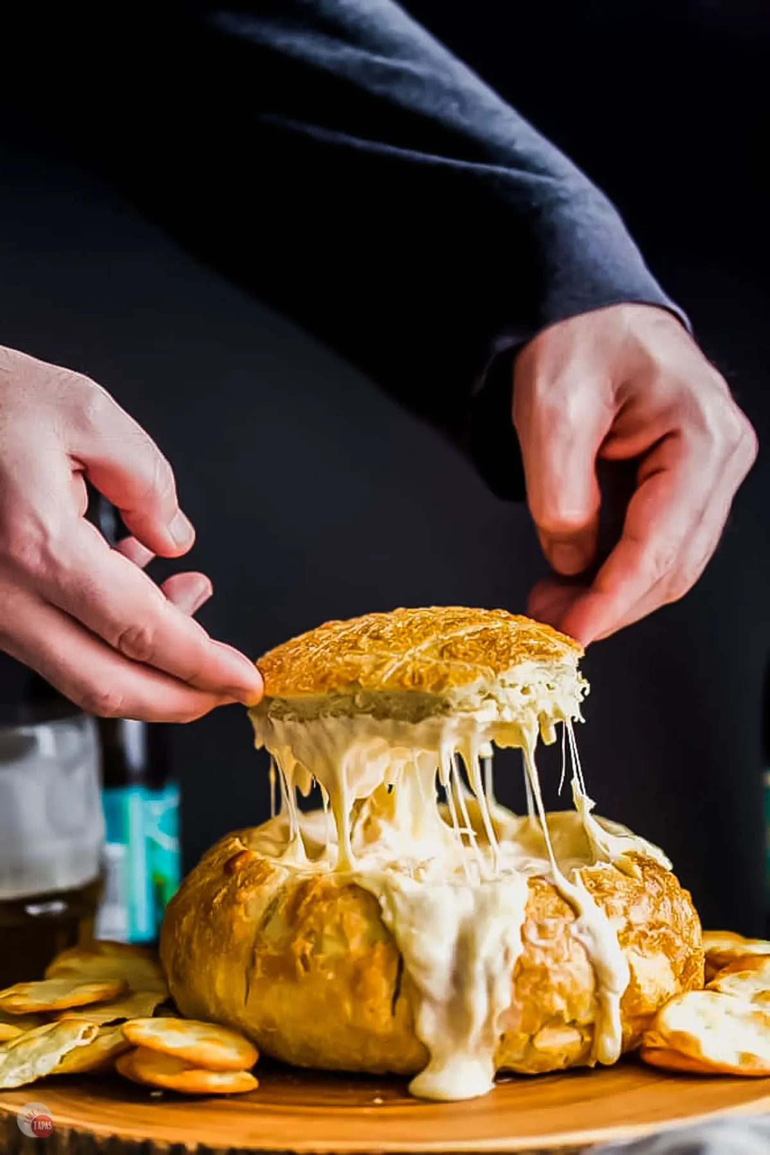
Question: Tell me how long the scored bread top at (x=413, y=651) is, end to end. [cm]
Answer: 10.6

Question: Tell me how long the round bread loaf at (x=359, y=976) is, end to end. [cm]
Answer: 17.2

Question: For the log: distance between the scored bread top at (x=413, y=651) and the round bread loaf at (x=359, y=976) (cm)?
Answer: 10.7

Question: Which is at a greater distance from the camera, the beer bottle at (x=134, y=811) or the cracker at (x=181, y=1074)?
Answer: beer bottle

